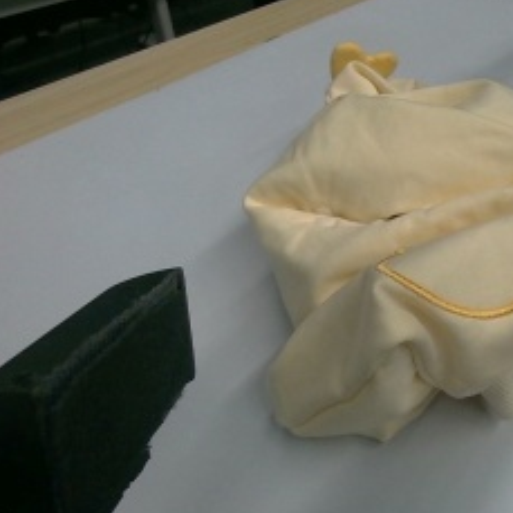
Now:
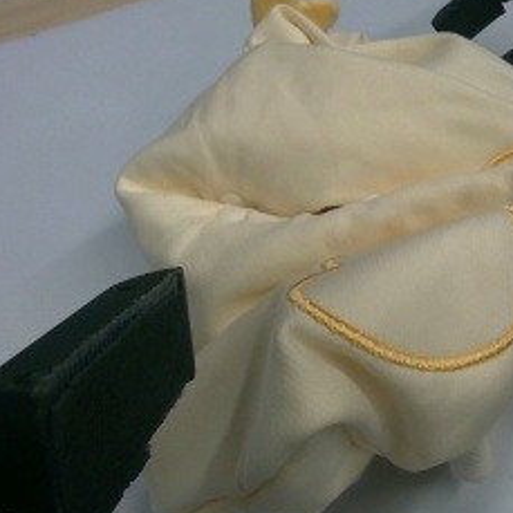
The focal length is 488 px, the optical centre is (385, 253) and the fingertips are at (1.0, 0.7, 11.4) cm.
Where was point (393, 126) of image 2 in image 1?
[442, 155]
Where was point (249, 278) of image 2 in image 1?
[343, 264]
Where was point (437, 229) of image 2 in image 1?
[474, 227]
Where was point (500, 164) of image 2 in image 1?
out of view
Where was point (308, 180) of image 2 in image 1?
[381, 196]
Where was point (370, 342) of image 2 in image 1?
[430, 295]
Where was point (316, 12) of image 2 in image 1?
[380, 64]
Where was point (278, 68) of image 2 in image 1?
[357, 115]
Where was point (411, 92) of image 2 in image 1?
[455, 130]
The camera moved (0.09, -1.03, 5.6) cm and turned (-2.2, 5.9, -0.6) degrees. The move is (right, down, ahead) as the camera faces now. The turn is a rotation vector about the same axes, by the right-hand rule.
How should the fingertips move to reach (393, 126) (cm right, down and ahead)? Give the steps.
Same point in image 1: (442, 155)
Lens distortion: small
Corrected for the turn = (442, 155) rotated by (2.2, -5.9, 0.6) degrees = (393, 136)
Shift in y = 136 - 126 = 10 px
Pixels from centre = 136 - 253 = -117 px
Depth = (focal length * move down - pixels from centre * move ahead) / shift = (488 * (-1.03) - (-117) * 5.6) / 10 = (-502.64 - (-655.2)) / 10 = 152.56 / 10 = 15.3 cm
Right of the camera = (x - centre x) * depth / focal length = (393 - 385) * 15.3 / 488 = 0.3 cm
Down from the camera = (y - centre y) * depth / focal length = (126 - 253) * 15.3 / 488 = -4.0 cm
Offset = (right, down, depth) - fingertips = (0.3, -4.0, 15.3) - (1.0, 0.7, 11.4) = (-0.7, -4.7, 3.9) cm
Between the fingers? no
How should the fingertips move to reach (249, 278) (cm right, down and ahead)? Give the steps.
Same point in image 1: (343, 264)
Lens distortion: small
Corrected for the turn = (343, 264) rotated by (2.2, -5.9, 0.6) degrees = (292, 245)
Shift in x = 292 - 249 = 43 px
Pixels from centre = 292 - 385 = -93 px
Depth = (focal length * move right - pixels from centre * move ahead) / shift = (488 * 0.09 - (-93) * 5.6) / 43 = (43.92 - (-520.8)) / 43 = 564.72 / 43 = 13.1 cm
Right of the camera = (x - centre x) * depth / focal length = (249 - 385) * 13.1 / 488 = -3.7 cm
Down from the camera = (y - centre y) * depth / focal length = (278 - 253) * 13.1 / 488 = 0.7 cm
Offset = (right, down, depth) - fingertips = (-3.7, 0.7, 13.1) - (1.0, 0.7, 11.4) = (-4.7, 0.0, 1.7) cm
Between the fingers? no
